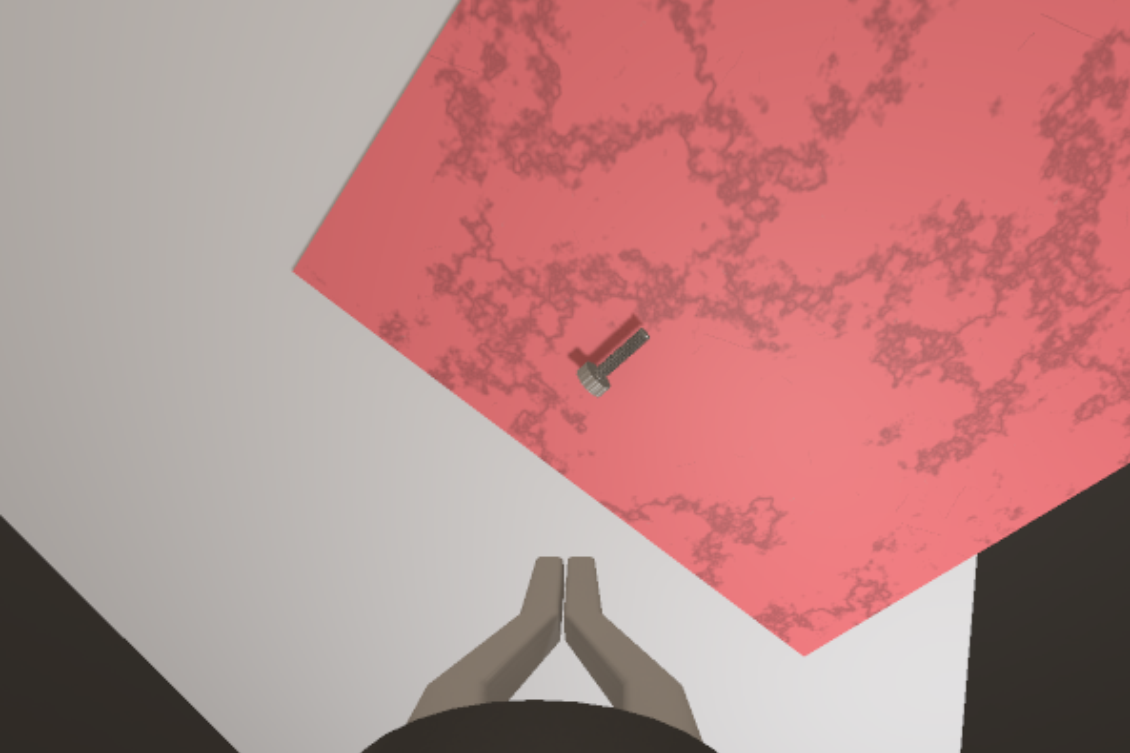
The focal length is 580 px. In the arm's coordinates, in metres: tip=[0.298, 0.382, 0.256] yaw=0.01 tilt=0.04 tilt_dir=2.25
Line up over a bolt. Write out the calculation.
Bolt: at (616, 359)
Going straight down, the gripper lands at: (601, 281)
Offset right in the picture ≈ 0.011 m
Offset up in the picture ≈ -0.048 m
Picture right, in the arm's axes = (cos(yaw), sin(yaw)) = (cos(0.01), sin(0.01)) = (1.000, 0.010)
Picture up, in the arm's axes = (-sin(yaw), cos(yaw)) = (-0.010, 1.000)
Move = offset right × picture right + offset up × picture up = 0.011 × (1.000, 0.010) + (-0.048) × (-0.010, 1.000) = (0.011, -0.048) m
New position = tip + move = (0.298, 0.382) + (0.011, -0.048) = (0.309, 0.334) m
Length of the move = √(0.011² + (-0.048)²) = 0.049 m
Already lined up (within 0.02 m)? 0.049 ≥ 0.02, so no
